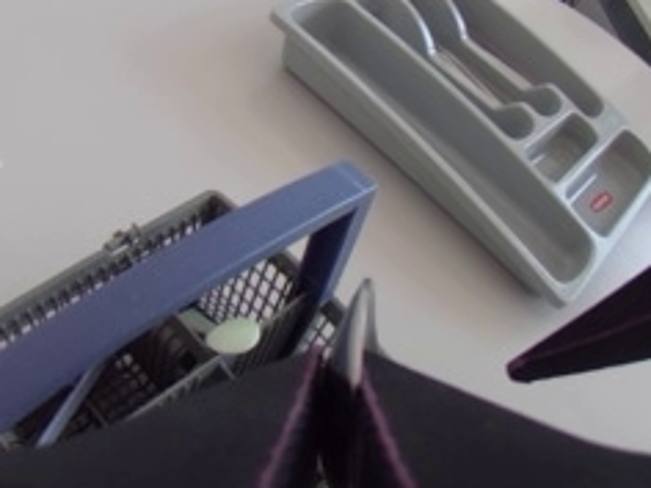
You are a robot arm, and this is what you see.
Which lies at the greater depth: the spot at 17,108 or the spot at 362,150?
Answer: The spot at 362,150
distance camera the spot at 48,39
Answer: 51.6 centimeters
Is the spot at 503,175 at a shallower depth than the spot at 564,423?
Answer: No
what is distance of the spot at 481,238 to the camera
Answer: 50.6 centimeters
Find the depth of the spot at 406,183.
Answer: 53.2 centimeters
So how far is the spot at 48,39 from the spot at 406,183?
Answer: 35.3 centimeters
